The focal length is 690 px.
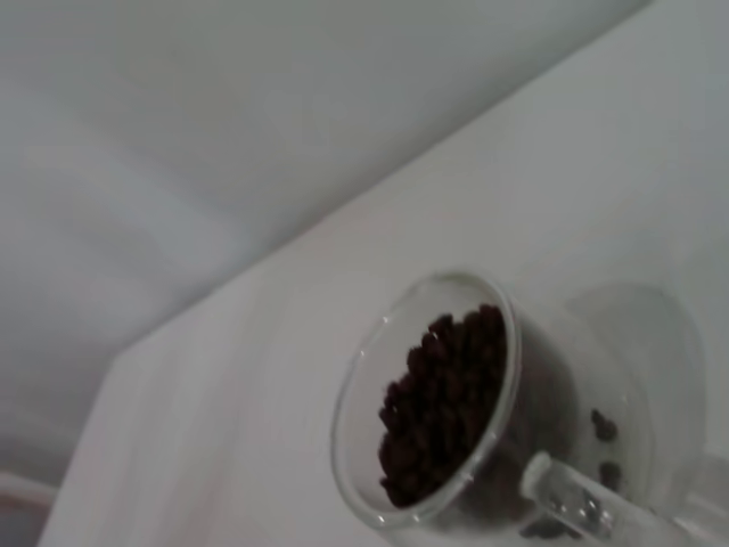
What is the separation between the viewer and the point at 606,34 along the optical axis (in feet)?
1.151

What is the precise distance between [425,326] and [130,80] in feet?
1.043

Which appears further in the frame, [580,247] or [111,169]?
[111,169]

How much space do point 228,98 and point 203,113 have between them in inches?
0.99

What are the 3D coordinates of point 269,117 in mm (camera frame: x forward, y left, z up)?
(472, 70, 107)

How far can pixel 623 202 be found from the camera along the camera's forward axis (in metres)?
0.283

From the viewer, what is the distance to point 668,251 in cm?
25.4

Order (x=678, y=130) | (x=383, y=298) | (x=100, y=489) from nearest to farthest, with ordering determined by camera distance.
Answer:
1. (x=678, y=130)
2. (x=383, y=298)
3. (x=100, y=489)

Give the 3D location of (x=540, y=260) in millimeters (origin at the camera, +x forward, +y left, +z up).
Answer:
(306, -74, 7)

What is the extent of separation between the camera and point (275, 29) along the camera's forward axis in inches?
16.25

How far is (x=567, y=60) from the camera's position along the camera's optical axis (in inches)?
14.49

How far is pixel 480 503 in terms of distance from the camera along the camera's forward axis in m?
0.188

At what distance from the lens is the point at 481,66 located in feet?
1.345

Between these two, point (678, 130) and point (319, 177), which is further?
point (319, 177)

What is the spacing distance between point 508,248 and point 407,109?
159 mm

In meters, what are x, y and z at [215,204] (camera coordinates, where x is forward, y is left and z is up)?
(0.557, 0.126, 0.057)

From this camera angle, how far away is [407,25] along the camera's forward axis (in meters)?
0.398

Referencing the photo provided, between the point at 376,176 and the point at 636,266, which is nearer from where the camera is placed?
the point at 636,266

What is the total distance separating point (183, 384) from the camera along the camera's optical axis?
1.967 ft

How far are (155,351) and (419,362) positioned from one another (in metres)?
0.530

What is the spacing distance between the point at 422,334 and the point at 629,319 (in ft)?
0.251

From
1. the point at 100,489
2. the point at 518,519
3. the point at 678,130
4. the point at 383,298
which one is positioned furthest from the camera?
the point at 100,489

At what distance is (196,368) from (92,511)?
0.177 meters
